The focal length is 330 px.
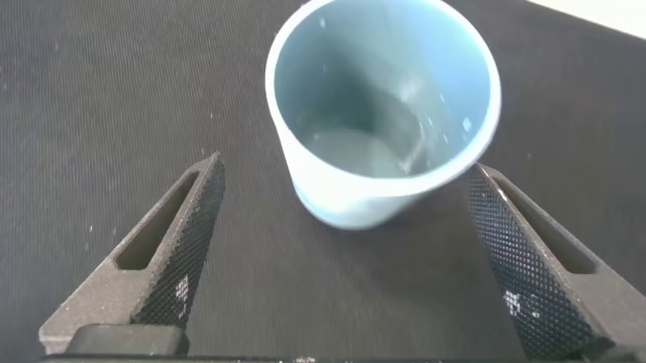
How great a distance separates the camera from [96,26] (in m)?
0.23

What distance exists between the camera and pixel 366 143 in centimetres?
19.4

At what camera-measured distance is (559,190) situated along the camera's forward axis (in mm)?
201

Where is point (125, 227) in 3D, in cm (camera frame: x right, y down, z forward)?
(-11.2, 2.4, 18.6)

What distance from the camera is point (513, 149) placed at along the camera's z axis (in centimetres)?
20.6

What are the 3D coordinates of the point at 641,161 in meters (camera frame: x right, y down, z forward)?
(0.207, -0.015, 0.209)

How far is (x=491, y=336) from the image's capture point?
0.578ft

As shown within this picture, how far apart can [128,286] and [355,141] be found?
0.15 metres

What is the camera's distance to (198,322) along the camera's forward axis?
0.17 m

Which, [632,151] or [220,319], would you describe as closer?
[220,319]

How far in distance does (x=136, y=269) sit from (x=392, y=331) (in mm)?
139

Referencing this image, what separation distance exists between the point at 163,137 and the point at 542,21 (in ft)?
0.90

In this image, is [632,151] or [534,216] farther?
[632,151]

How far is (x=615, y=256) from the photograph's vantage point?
0.624 feet

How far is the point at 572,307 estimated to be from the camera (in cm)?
7.2

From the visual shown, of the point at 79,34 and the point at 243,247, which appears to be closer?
the point at 243,247

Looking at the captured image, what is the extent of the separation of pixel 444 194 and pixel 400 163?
0.03m
